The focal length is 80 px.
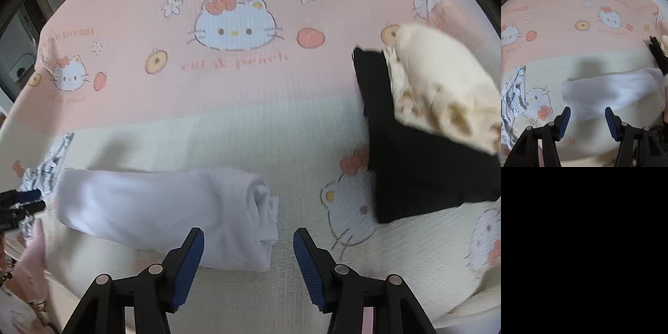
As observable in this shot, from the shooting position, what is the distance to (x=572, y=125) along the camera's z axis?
19.2cm

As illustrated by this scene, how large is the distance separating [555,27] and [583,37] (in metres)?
0.135

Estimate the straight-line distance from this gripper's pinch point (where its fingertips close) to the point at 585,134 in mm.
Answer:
116

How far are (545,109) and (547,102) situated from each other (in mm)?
21

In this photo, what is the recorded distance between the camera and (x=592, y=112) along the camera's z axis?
0.201 meters

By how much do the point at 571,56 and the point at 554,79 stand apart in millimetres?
102

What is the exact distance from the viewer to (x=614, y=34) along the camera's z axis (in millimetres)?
326

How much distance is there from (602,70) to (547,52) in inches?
8.33

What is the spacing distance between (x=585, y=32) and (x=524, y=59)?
27.9 centimetres

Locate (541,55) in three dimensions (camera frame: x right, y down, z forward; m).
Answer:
(-0.161, -0.104, 0.250)

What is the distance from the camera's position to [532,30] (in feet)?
0.805

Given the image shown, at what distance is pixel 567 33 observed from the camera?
283 millimetres

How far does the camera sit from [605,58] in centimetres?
27.3

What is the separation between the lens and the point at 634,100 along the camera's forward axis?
0.717ft

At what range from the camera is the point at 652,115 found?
8.04 inches

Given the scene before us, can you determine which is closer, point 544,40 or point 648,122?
point 648,122

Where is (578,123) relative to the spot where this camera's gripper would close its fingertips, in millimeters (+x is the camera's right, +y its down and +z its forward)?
(-23, 69, 66)

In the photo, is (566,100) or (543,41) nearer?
(566,100)

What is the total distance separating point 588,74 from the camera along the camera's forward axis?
0.244m

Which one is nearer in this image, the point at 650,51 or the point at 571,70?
the point at 571,70

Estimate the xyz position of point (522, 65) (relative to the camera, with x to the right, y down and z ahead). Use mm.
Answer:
(-244, -72, 232)

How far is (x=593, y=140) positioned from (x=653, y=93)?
0.299 meters

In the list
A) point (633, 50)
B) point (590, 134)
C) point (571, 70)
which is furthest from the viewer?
point (633, 50)

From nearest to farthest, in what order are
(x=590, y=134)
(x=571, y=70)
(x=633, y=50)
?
1. (x=590, y=134)
2. (x=571, y=70)
3. (x=633, y=50)

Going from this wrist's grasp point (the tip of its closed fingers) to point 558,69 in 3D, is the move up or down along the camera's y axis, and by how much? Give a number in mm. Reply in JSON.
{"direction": "up", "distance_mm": 85}

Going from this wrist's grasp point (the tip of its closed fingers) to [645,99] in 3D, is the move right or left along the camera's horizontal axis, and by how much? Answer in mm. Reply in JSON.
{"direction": "right", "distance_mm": 223}

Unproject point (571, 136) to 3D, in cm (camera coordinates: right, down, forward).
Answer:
(-3.7, 14.5, 18.1)
